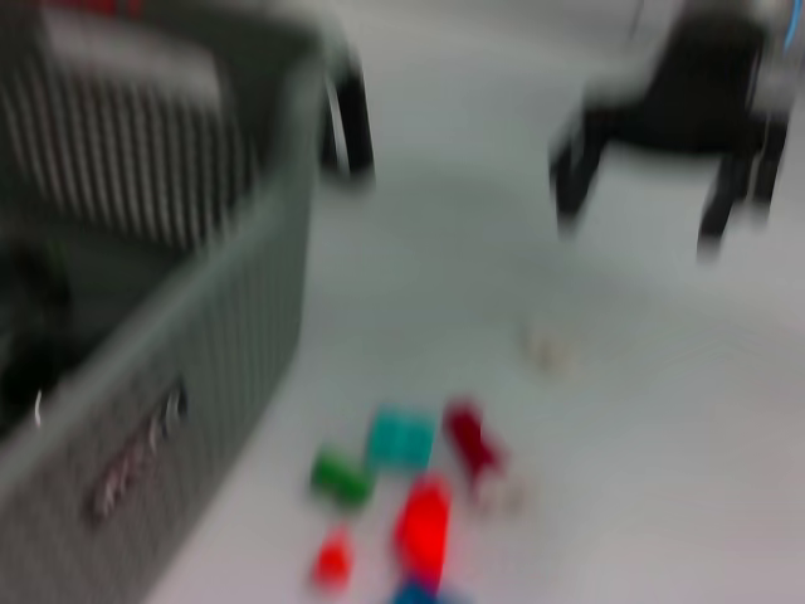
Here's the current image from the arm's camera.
Let's figure out how wide the blue block at pixel (400, 434) is. [meters] No need to be exact.
=> About 0.03 m.
Let me know the depth of the blue block at pixel (400, 434). [meters] No need to be exact.
=> About 0.38 m.
